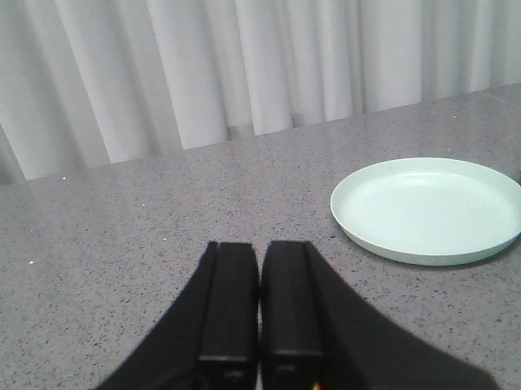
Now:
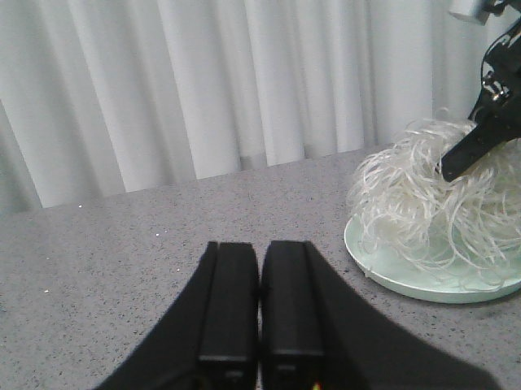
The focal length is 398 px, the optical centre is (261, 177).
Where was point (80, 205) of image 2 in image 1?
[63, 177]
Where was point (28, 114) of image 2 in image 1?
[5, 84]
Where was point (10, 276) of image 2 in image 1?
out of view
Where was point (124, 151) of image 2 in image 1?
[107, 121]
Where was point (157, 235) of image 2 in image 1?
[143, 205]
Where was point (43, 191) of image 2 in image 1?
[25, 163]
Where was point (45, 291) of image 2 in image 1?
[30, 262]
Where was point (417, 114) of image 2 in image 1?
[405, 81]
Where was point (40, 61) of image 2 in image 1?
[15, 27]
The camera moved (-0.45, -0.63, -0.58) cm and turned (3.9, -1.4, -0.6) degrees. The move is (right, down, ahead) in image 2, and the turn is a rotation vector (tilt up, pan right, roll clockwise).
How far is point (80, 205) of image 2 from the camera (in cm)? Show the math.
Match in image 1: (63, 177)
Lens distortion: small
Without the rotation = (63, 177) rotated by (-3.9, 1.4, 0.6) degrees = (74, 202)
Parallax in x = 74 - 80 = -6 px, too small to triangulate
Estimated depth: about 70.5 cm
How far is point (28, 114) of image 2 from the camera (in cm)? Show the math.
Match in image 1: (5, 84)
Lens distortion: small
Without the rotation = (5, 84) rotated by (-3.9, 1.4, 0.6) degrees = (23, 111)
Parallax in x = 23 - 28 = -5 px, too small to triangulate
Estimated depth: about 66.8 cm
